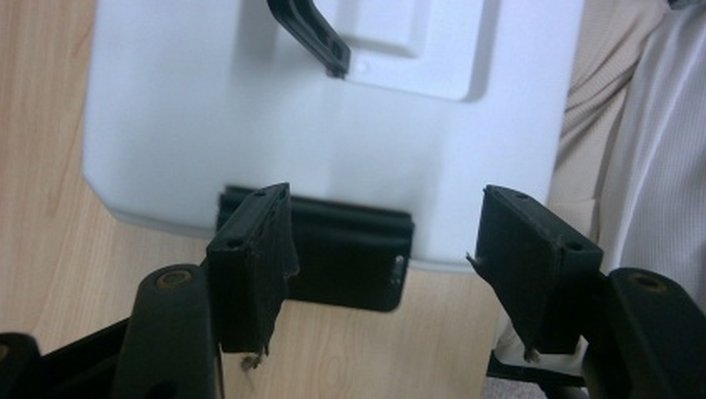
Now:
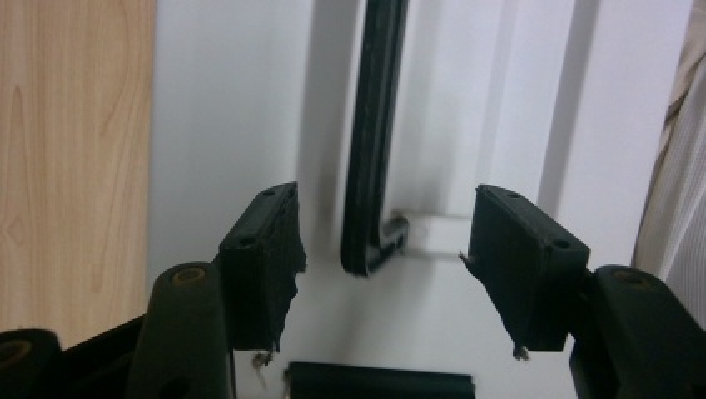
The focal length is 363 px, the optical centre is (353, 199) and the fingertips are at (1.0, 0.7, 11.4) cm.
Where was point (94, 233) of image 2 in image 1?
[55, 154]
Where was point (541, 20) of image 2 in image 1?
out of view
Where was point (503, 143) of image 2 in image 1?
out of view
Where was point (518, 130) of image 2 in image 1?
out of view
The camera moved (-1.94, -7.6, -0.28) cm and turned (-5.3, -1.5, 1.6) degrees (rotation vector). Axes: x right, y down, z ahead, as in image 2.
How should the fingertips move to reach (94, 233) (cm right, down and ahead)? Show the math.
Same point in image 1: (55, 154)
Lens distortion: small
Without the rotation = (55, 154) rotated by (5.3, 1.5, -1.6) degrees = (65, 129)
Shift in y = 129 - 233 = -104 px
Pixels from centre = 129 - 199 = -70 px
Depth = (focal length · move down - pixels from centre · move ahead) / shift = (363 · (-7.6) - (-70) · (-0.28)) / (-104) = (-2758.8 - 19.6) / (-104) = -2778.4 / (-104) = 26.7 cm
Right of the camera ≈ -19.3 cm
Down from the camera ≈ 2.5 cm
Offset = (right, down, depth) - fingertips = (-19.3, 2.5, 26.7) - (1.0, 0.7, 11.4) = (-20.3, 1.8, 15.3) cm
Between the fingers? no
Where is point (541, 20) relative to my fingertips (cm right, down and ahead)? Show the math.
Same point in image 1: out of view, so can't triangulate
Depth ≈ 12.4 cm
Right of the camera = (x - centre x) · depth / focal length = (541 - 353) · 12.4 / 363 = 6.4 cm
Down from the camera = (y - centre y) · depth / focal length = (20 - 199) · 12.4 / 363 = -6.1 cm
Offset = (right, down, depth) - fingertips = (6.4, -6.1, 12.4) - (1.0, 0.7, 11.4) = (5.4, -6.8, 1.0) cm
Between the fingers? no
